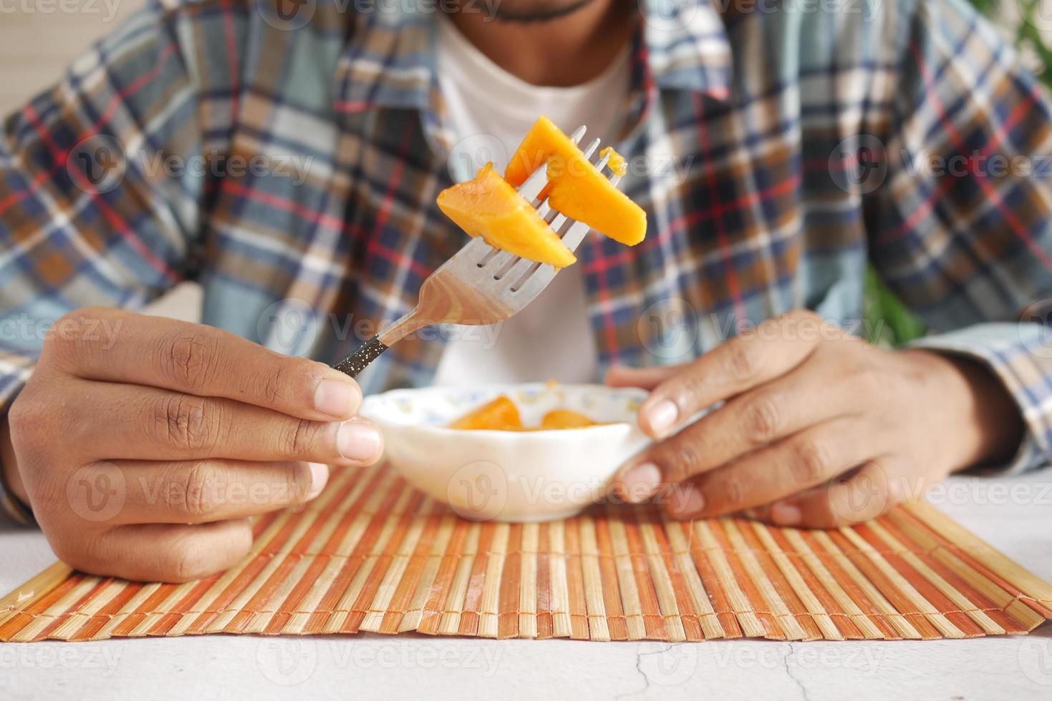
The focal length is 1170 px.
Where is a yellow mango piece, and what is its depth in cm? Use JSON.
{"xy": [503, 219], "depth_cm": 42.8}
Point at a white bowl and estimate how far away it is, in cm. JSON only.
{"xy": [509, 454], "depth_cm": 49.1}
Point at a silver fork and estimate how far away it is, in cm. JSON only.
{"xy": [482, 277], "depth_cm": 44.7}
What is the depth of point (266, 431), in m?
0.442
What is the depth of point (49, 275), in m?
0.723
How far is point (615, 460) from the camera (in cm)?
51.2
